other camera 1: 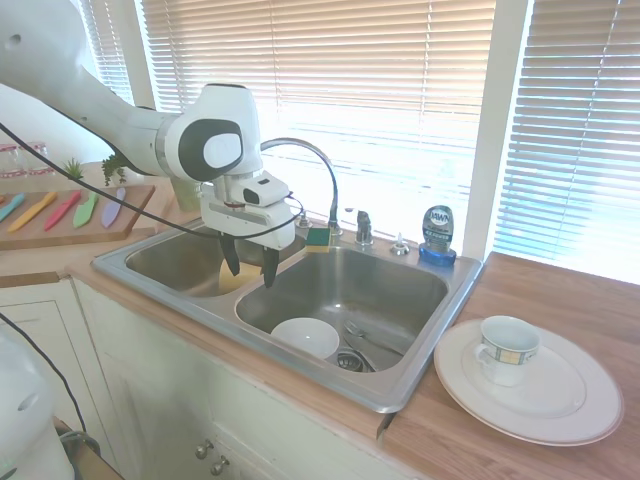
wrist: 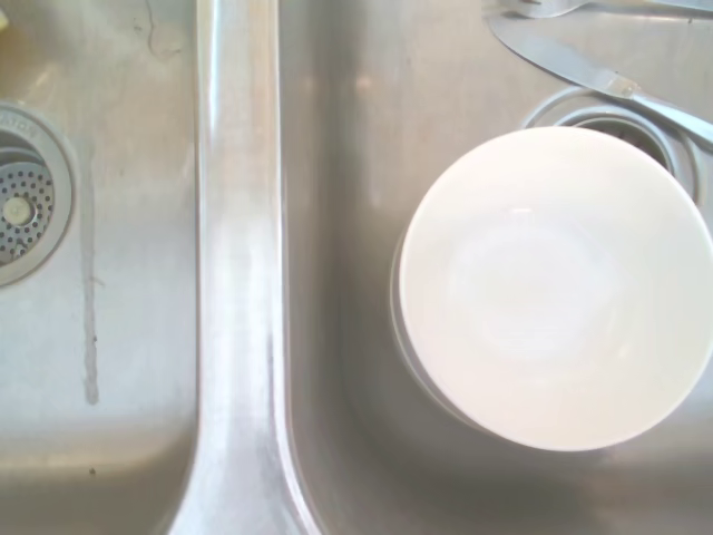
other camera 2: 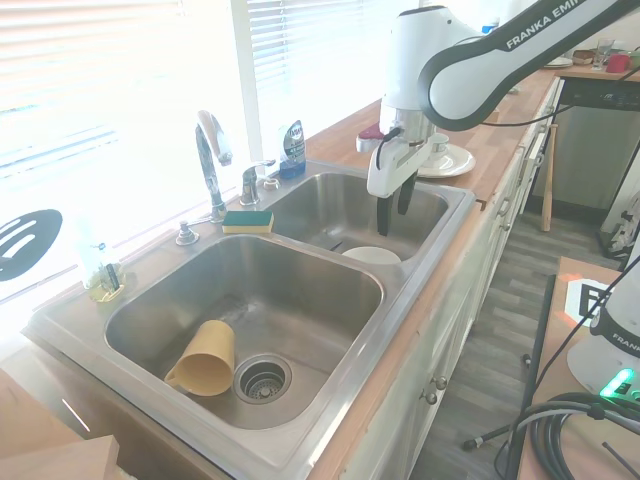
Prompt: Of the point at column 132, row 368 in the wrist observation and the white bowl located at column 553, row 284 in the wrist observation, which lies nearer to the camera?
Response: It looks like the white bowl located at column 553, row 284 in the wrist observation is nearer.

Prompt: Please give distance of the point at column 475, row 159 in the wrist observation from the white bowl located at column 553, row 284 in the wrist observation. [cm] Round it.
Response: 7 cm

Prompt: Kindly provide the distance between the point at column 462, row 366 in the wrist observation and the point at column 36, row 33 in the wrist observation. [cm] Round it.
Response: Straight line: 31 cm.

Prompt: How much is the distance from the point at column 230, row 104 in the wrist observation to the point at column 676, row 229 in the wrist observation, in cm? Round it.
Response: I'd say 20 cm.

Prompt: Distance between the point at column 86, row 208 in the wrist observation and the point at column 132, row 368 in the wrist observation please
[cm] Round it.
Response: Around 10 cm, point to point.

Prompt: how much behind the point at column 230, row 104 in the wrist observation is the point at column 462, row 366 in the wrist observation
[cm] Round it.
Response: About 9 cm.

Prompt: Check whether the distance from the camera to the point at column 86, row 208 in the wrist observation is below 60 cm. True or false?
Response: True.

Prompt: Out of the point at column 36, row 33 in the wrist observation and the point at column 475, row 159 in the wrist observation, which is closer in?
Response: That's the point at column 475, row 159 in the wrist observation.

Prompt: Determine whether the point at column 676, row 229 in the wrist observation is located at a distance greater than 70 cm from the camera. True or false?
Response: False.

